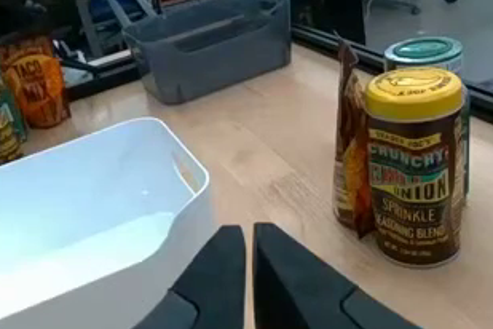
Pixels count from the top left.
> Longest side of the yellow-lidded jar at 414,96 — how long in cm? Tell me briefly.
About 11.4 cm.
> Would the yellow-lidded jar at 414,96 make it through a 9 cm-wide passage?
yes
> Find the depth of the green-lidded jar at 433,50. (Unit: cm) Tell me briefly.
Estimated at 31.0 cm.
